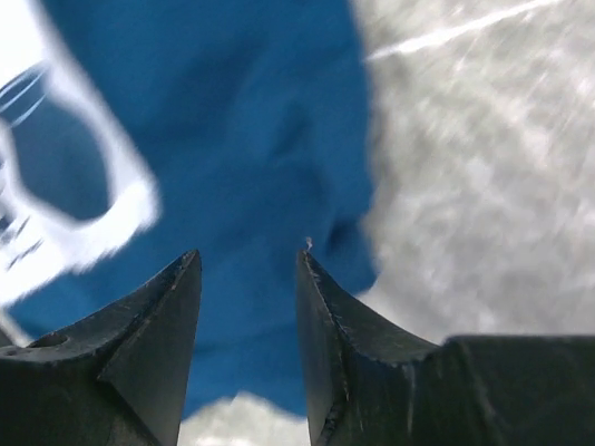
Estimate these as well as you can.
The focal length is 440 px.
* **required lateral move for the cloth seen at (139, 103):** left
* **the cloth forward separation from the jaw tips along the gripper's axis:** 85mm
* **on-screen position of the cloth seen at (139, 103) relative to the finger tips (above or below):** above
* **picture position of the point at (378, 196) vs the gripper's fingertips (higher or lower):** higher
